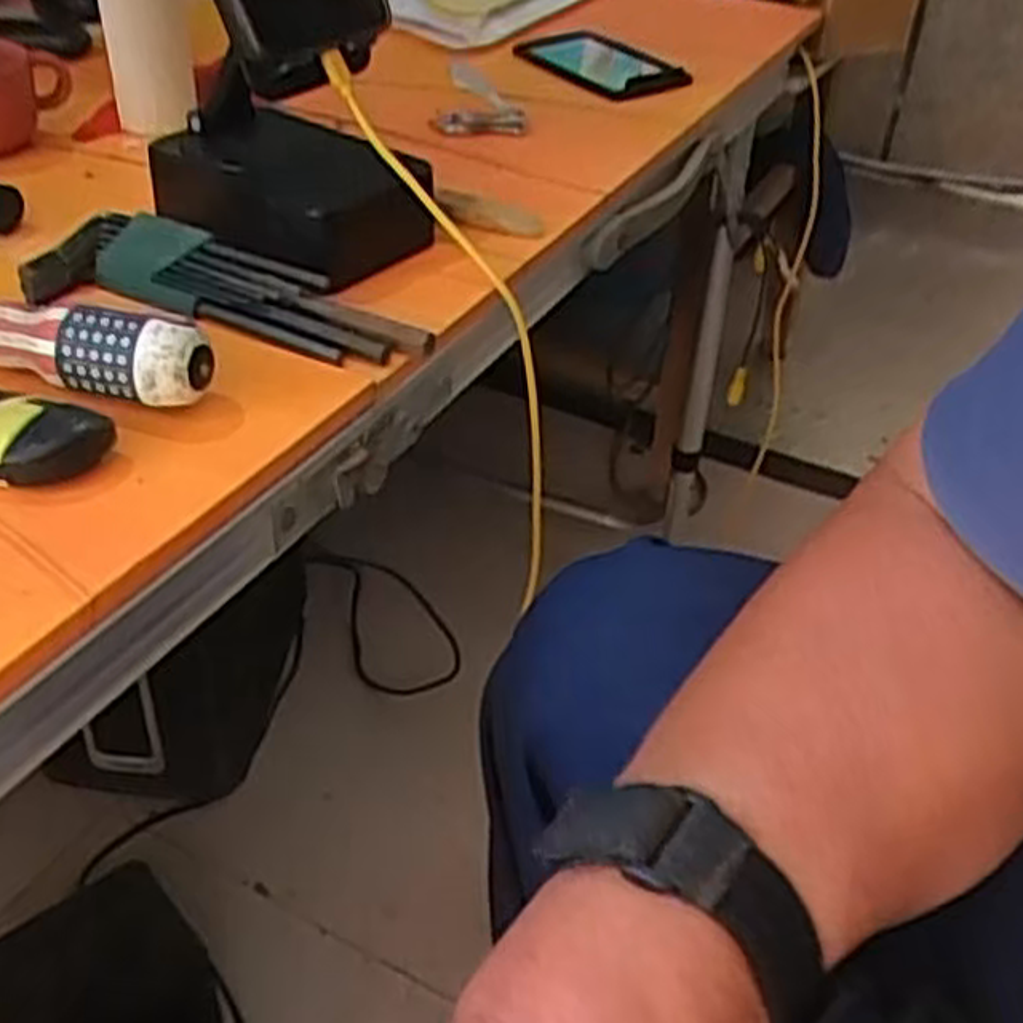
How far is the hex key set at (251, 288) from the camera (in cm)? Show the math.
Edge pixels: (20, 264), (432, 347)
Physical size ≈ 17.7 cm
Apparent size = √((432 − 20)² + (347 − 264)²) = 420 px
Focal length ≈ 1170 px
Depth = focal length × physical size / apparent size = 1170 × 17.7 / 420 = 49.3 cm
